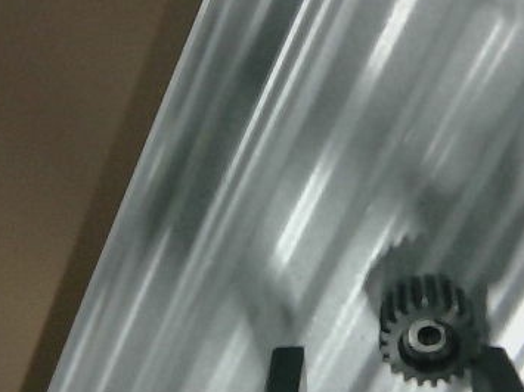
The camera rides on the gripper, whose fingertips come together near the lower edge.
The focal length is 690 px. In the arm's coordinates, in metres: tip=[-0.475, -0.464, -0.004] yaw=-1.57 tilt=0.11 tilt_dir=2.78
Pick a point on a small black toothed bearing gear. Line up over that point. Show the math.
Small black toothed bearing gear: at (428, 324)
Where the gripper would land: (388, 388)
Gap right in the image: about 0.008 m
Gap up in the image: about 0.020 m
Image right, in the arm's axes = (cos(yaw), sin(yaw)) = (cos(-1.57), sin(-1.57)) = (0.001, -1.000)
Image up, in the arm's axes = (-sin(yaw), cos(yaw)) = (1.000, 0.001)
Move = gap right * image right + gap up * image up = 0.008 * (0.001, -1.000) + 0.020 * (1.000, 0.001) = (0.020, -0.008) m
New position = tip + move = (-0.475, -0.464) + (0.020, -0.008) = (-0.455, -0.472) m
Distance to move = sqrt(0.020^2 + (-0.008)^2) = 0.022 m
Lined up already (within 0.02 m)? 0.022 >= 0.02, so no
